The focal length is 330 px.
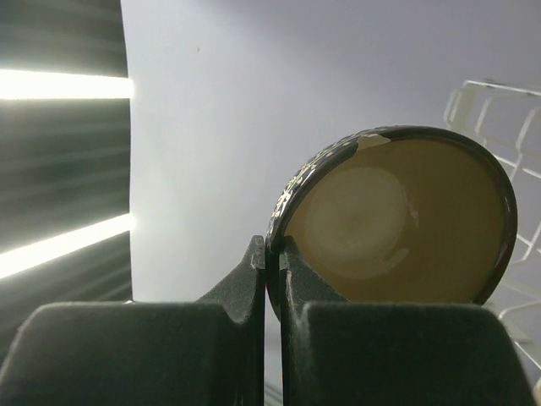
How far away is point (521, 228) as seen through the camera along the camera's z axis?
1.527 ft

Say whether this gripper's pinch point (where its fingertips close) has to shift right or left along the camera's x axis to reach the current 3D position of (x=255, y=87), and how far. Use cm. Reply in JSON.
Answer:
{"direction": "left", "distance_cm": 3.7}

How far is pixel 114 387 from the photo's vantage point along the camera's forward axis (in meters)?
0.03

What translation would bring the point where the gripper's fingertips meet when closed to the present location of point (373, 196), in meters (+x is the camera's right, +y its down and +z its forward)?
(0.051, -0.021, 0.021)

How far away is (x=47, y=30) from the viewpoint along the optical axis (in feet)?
4.59

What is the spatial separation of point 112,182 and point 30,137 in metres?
0.56

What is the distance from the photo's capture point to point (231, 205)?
0.72 meters

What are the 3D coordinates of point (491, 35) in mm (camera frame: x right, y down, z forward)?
(274, -219, 416)

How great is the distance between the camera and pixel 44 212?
1.63 meters

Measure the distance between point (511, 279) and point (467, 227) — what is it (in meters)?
0.41

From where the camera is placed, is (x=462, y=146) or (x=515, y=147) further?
(x=515, y=147)

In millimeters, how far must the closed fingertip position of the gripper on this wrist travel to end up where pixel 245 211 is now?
558

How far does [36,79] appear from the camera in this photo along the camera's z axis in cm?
132.1

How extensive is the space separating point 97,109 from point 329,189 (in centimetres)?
181.1

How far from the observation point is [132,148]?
83.7 cm

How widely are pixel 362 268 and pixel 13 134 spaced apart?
5.468 ft

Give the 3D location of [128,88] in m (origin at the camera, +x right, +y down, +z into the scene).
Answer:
(-0.351, -0.283, 0.783)

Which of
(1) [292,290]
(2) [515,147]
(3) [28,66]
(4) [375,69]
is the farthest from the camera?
(3) [28,66]

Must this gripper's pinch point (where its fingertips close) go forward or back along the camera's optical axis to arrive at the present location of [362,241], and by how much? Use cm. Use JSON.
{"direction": "forward", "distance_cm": 2.7}

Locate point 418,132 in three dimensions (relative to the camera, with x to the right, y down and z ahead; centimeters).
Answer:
(5.8, -3.1, 13.4)

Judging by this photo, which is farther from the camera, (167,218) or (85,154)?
(85,154)

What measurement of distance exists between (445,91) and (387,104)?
0.08 metres

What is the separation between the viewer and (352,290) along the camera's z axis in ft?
0.57

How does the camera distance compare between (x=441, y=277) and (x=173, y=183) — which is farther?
(x=173, y=183)

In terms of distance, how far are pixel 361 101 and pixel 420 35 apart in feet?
0.38

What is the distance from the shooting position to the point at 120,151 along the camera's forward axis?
1.90 meters

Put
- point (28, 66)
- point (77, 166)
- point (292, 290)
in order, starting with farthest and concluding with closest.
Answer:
1. point (77, 166)
2. point (28, 66)
3. point (292, 290)
